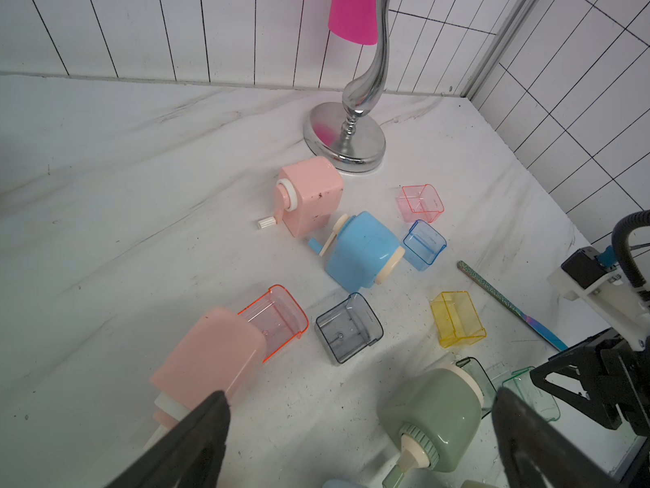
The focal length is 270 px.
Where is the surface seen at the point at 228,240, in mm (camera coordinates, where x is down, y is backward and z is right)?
(-4, -336, -112)

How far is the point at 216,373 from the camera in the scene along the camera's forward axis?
0.643 ft

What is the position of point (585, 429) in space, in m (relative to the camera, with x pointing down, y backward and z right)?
(0.223, -0.319, 0.335)

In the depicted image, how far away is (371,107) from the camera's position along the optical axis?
1.384 feet

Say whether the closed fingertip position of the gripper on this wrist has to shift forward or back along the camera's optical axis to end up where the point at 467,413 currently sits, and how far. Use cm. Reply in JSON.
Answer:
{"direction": "forward", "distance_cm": 12.2}

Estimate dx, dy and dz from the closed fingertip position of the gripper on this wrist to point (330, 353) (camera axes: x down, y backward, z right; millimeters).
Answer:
(60, -202, -2)

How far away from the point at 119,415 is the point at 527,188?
0.753 metres

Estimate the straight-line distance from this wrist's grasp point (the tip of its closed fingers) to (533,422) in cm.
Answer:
5.4

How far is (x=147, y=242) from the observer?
0.311 metres

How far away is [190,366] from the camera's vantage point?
19.5 cm

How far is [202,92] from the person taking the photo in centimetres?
45.5

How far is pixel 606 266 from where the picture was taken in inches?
9.34

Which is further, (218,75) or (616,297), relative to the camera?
(218,75)

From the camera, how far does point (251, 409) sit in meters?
0.255

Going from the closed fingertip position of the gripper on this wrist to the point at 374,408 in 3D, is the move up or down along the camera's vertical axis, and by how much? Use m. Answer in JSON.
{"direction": "down", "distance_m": 0.108}

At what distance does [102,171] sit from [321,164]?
255 millimetres

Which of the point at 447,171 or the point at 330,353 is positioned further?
the point at 447,171

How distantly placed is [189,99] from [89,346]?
346 mm

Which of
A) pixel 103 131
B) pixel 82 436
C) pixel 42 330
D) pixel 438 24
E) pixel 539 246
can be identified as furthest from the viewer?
pixel 438 24

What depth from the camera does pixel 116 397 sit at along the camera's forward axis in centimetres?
24.0

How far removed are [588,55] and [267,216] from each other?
27.85 inches

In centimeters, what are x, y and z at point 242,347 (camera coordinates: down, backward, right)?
(7.1, -20.8, -5.9)

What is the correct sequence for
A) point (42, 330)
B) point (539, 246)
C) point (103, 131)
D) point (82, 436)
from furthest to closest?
1. point (539, 246)
2. point (103, 131)
3. point (42, 330)
4. point (82, 436)

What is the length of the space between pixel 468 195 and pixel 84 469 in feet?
1.928

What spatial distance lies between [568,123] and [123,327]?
0.847m

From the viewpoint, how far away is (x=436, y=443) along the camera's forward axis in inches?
8.00
